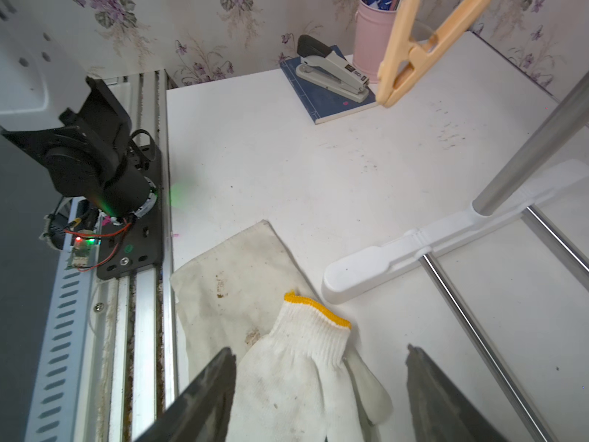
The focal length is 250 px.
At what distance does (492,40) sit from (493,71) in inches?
5.91

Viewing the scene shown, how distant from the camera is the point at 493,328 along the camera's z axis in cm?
25.5

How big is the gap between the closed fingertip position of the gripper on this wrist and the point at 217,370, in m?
0.036

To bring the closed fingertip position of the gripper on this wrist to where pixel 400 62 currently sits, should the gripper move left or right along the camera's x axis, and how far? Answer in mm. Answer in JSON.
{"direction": "right", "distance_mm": 52}

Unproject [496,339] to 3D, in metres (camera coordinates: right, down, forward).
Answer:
(0.219, 0.119, 0.251)

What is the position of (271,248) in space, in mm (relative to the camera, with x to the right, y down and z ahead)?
(-26, 31, 308)

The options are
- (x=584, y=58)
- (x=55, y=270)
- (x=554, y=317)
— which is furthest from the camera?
(x=584, y=58)

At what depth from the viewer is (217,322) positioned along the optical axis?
26.2 cm

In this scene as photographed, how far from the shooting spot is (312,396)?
229 millimetres

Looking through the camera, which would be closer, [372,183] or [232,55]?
[372,183]

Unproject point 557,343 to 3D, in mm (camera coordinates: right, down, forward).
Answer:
(284, 123, 243)

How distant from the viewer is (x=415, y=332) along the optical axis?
26.0cm

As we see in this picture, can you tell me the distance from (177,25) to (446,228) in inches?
22.72

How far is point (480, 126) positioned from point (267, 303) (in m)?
0.450

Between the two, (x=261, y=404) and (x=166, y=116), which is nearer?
(x=261, y=404)

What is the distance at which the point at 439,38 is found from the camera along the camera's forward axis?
0.128 meters

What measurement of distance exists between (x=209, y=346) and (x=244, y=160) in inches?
9.97

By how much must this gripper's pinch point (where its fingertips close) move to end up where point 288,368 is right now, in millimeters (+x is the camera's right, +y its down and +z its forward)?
(-14, 82, 147)

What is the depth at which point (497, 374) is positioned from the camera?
23.5 centimetres

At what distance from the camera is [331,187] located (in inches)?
14.32

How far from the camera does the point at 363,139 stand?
0.409 metres

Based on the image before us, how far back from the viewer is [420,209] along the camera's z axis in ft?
1.100

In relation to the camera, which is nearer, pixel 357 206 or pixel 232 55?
pixel 357 206

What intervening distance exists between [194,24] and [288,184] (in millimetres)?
375

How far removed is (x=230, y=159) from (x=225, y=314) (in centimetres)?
22.6

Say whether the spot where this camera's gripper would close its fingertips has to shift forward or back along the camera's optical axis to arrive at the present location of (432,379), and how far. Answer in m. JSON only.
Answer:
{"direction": "back", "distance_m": 0.020}

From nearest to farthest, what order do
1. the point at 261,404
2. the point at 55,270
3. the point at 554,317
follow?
1. the point at 261,404
2. the point at 554,317
3. the point at 55,270
